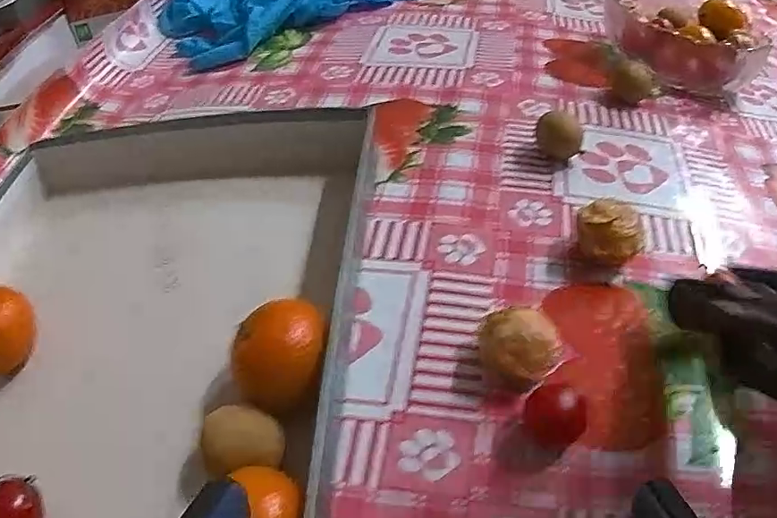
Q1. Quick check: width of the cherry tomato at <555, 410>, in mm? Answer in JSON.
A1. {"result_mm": 21}

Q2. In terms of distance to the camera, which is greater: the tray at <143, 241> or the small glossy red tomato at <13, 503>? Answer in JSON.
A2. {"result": "tray"}

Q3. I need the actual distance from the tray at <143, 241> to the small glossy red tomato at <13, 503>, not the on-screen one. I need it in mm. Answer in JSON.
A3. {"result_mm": 140}

